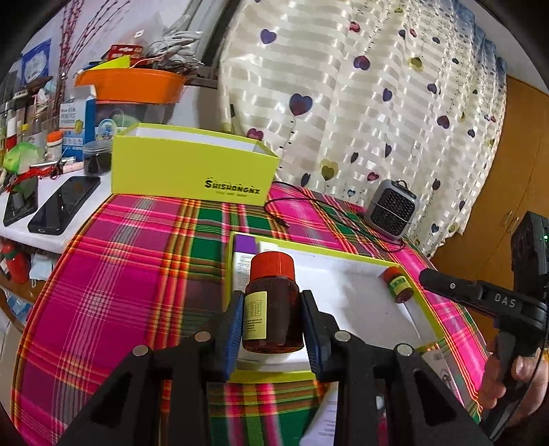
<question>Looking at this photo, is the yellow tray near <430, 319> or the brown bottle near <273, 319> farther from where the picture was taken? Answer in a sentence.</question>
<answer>Between the yellow tray near <430, 319> and the brown bottle near <273, 319>, the greater distance from the camera belongs to the yellow tray.</answer>
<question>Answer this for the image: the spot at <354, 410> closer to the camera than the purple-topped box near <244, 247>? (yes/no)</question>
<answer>Yes</answer>
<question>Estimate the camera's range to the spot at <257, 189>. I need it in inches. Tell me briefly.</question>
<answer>The depth of the spot at <257, 189> is 14.1 inches.</answer>
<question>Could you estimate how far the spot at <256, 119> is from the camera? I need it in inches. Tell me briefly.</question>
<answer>The spot at <256, 119> is at a depth of 19.2 inches.</answer>
